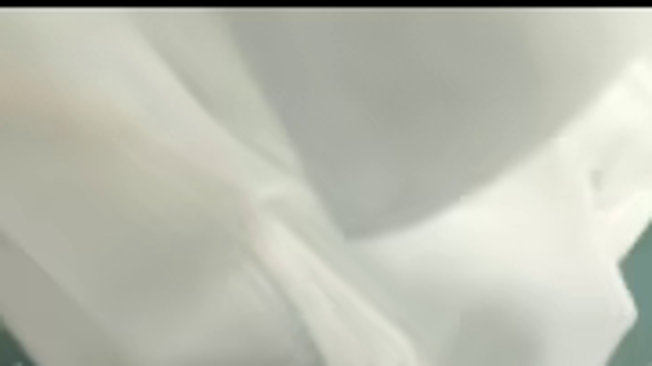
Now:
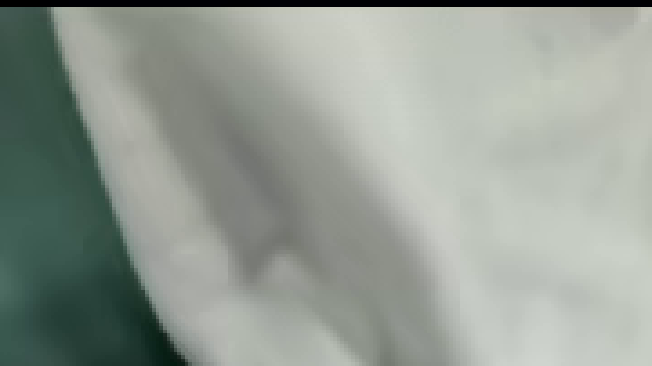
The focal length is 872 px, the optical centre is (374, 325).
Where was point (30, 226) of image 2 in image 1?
out of view
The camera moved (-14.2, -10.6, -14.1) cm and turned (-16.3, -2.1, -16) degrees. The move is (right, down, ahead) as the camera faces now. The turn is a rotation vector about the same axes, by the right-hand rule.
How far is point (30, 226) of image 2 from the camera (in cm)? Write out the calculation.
Same point in image 1: out of view, so can't triangulate
Depth by eye ≈ 10.7 cm
